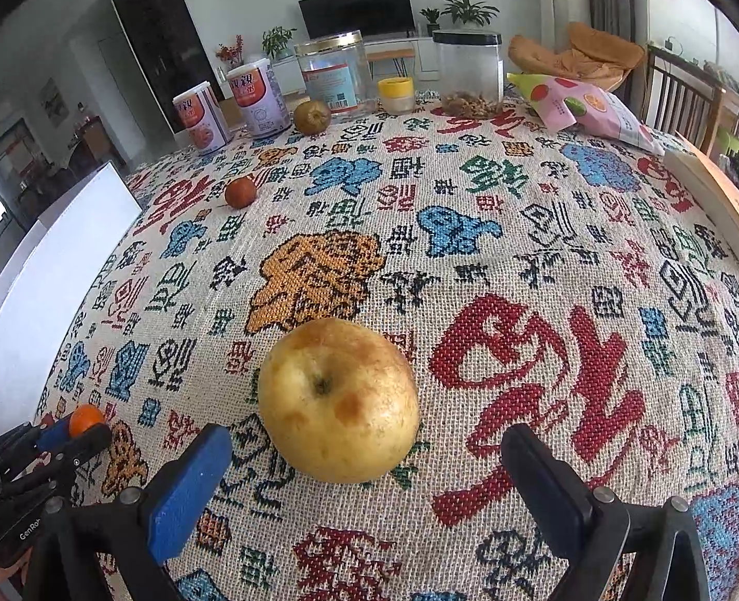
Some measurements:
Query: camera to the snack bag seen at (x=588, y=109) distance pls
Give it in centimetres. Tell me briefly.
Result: Looks like 26.0 cm.
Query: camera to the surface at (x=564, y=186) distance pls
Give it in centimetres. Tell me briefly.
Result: Looks like 22.9 cm.
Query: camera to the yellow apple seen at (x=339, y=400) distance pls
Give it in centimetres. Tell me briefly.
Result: Looks like 10.1 cm.
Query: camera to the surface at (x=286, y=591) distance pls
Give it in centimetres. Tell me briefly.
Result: Looks like 9.5 cm.
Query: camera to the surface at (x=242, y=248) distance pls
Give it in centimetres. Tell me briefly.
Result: Looks like 24.6 cm.
